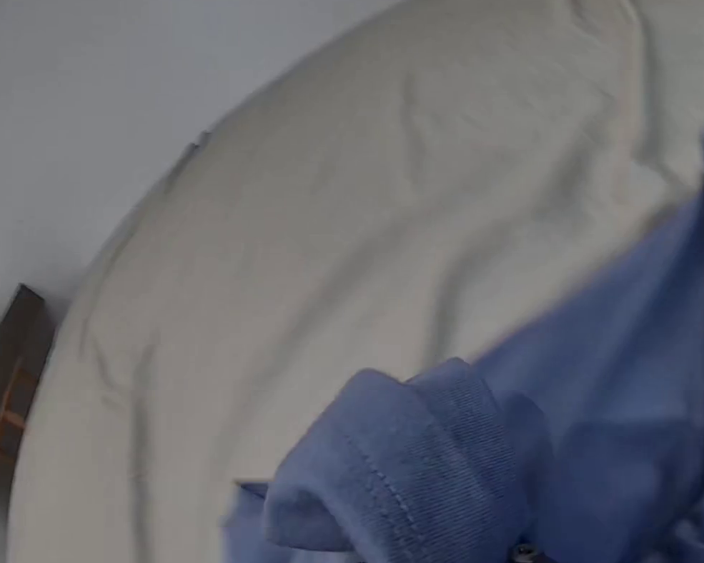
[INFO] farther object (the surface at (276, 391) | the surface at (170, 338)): the surface at (170, 338)
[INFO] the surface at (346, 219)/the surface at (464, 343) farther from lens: the surface at (346, 219)
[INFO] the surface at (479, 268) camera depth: 19.7 centimetres
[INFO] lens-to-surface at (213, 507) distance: 22.1 centimetres
